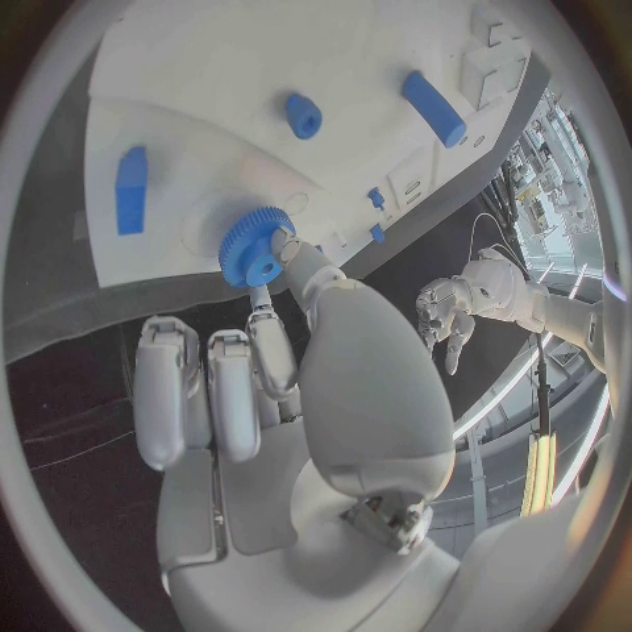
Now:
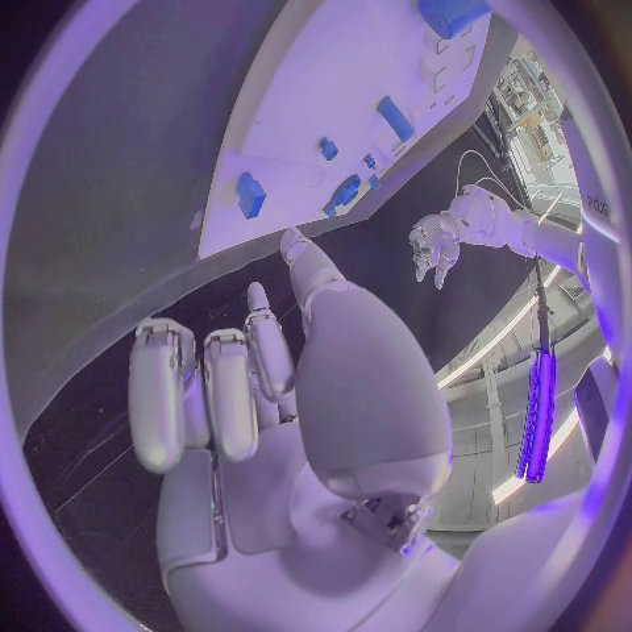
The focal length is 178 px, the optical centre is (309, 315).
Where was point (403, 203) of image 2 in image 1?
[401, 267]
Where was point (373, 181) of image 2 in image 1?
[376, 231]
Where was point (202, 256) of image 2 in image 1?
[104, 282]
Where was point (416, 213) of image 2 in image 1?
[414, 280]
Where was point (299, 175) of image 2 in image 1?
[258, 181]
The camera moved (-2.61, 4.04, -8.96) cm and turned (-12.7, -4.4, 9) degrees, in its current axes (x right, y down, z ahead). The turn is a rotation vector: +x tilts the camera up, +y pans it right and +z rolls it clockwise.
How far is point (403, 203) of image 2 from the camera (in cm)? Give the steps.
Same point in image 1: (401, 267)
Lens distortion: too large to triangulate
Depth by eye ~ 77.8 cm
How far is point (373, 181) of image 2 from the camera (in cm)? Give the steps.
Same point in image 1: (376, 231)
Lens distortion: too large to triangulate
Depth by eye ~ 31.9 cm
